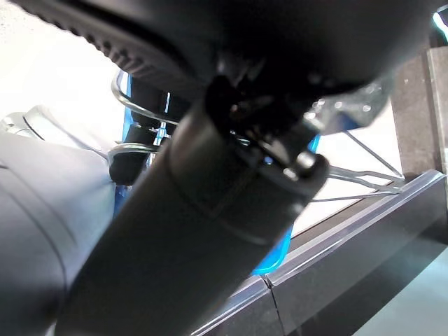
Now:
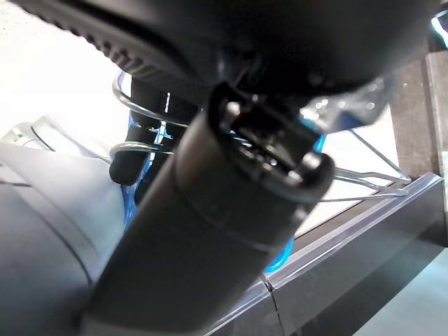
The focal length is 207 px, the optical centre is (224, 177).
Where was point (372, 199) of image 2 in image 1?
[371, 197]
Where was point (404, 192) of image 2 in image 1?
[406, 189]
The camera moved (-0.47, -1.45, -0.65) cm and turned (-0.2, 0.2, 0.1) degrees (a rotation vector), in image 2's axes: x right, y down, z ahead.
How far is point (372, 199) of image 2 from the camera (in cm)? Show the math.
Match in image 1: (371, 197)
Lens distortion: small
Without the rotation = (371, 197) rotated by (0.2, -0.2, -0.1) degrees = (370, 196)
Disparity in y = 196 - 199 = -3 px, too small to triangulate
Depth ≈ 69.1 cm
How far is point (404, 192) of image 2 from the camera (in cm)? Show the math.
Match in image 1: (406, 189)
Lens distortion: small
Without the rotation = (406, 189) rotated by (0.2, -0.2, -0.1) degrees = (405, 188)
Disparity in y = 188 - 192 = -4 px, too small to triangulate
Depth ≈ 67.9 cm
